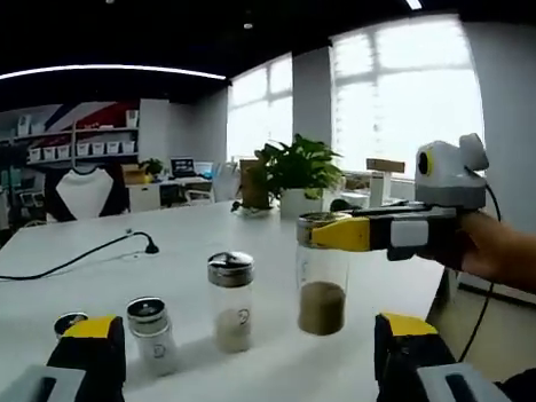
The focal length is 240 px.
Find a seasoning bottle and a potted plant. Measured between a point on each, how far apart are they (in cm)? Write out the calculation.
Seasoning bottle: at (229, 267), depth ≈ 25.1 cm
Potted plant: at (301, 170), depth ≈ 97.6 cm
Difference in the image plane ≈ 33.2 cm
Depth difference = 97.6 - 25.1 = 72.5 cm
Distance = √(difference in the image plane² + depth difference²) = √(33.2² + 72.5²) = 79.7 cm
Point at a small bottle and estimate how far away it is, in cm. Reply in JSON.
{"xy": [148, 321], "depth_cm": 20.2}
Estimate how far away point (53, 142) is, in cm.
349.9
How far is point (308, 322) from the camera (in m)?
0.21
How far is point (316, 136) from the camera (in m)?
2.75
